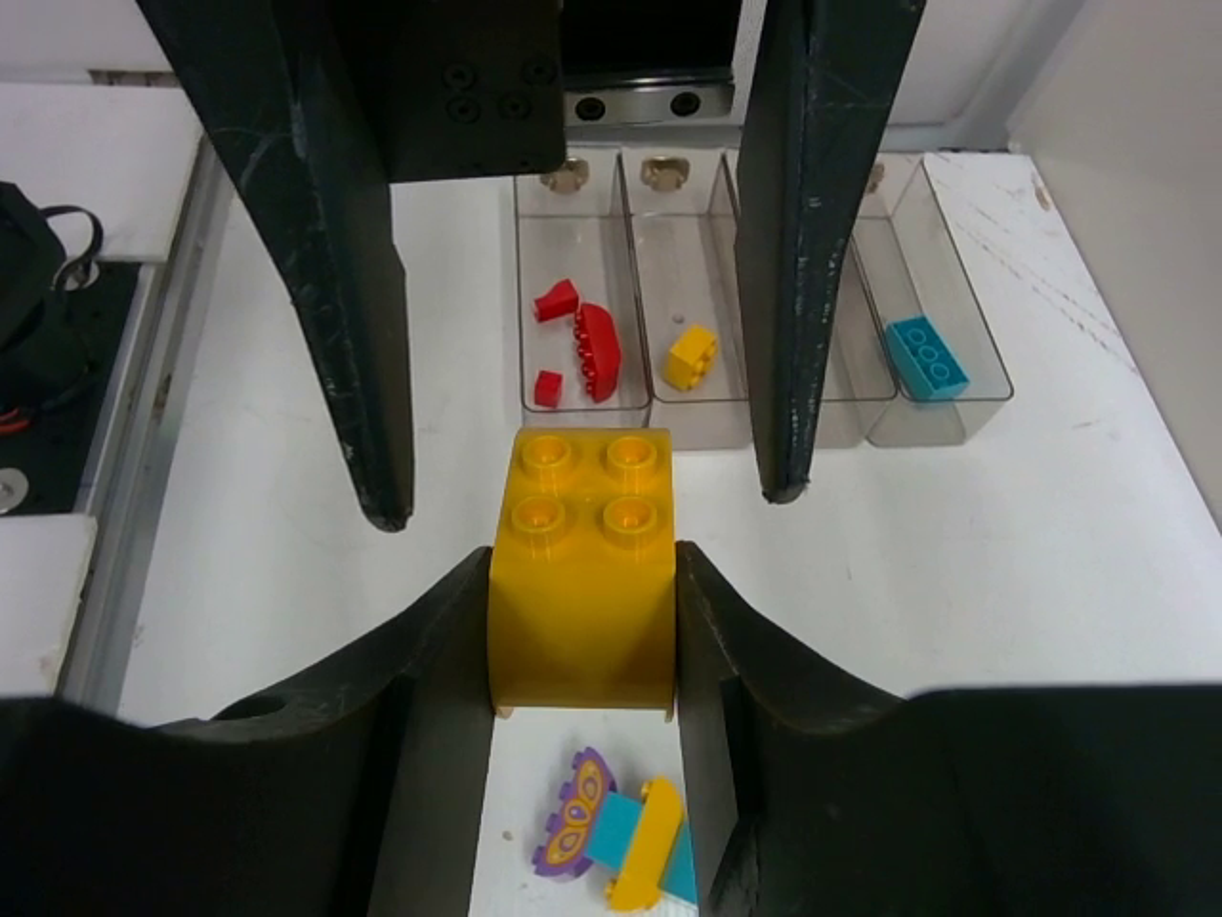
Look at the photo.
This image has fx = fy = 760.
Q: Suppose a cable pulls the teal plastic brick at column 930, row 373 and the purple lego at column 569, row 826 toward the lens at the same speed. Does the purple lego at column 569, row 826 arrive first?
A: yes
Q: If an editor dragged the two together until they overlapped, respecting occlusion by depth, which of the yellow brick at column 583, row 554 or the purple lego at column 569, row 826 would stay fully visible?
A: the yellow brick
Q: Suppose the yellow brick at column 583, row 554 gets towed away from the teal plastic brick at column 930, row 373. Which side of the yellow brick at column 583, row 554 is at the back, left or right?
A: right
Q: Name the side of the teal plastic brick at column 930, row 373 where the purple lego at column 569, row 826 is, right or left.
A: left
